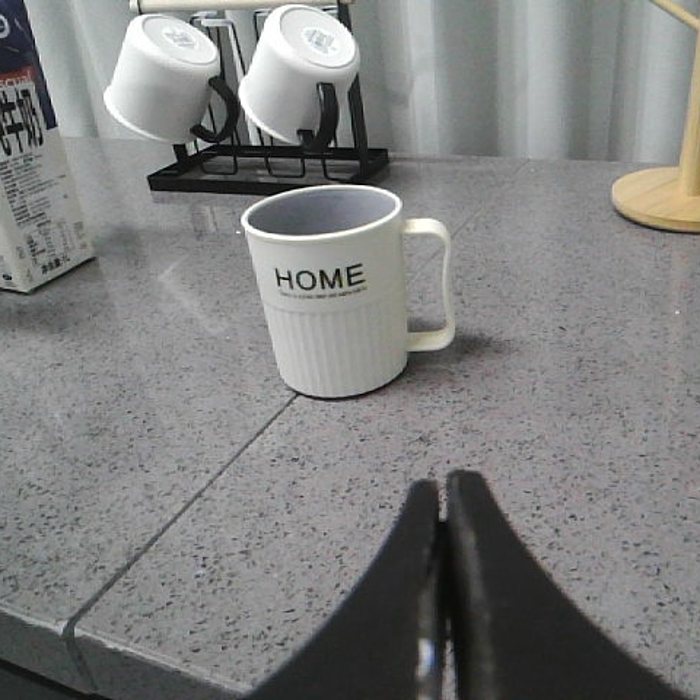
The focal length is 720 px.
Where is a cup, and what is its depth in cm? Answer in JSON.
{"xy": [339, 299], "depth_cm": 36.1}
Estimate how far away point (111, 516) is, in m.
0.325
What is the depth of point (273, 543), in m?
0.304
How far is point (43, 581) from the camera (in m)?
0.294
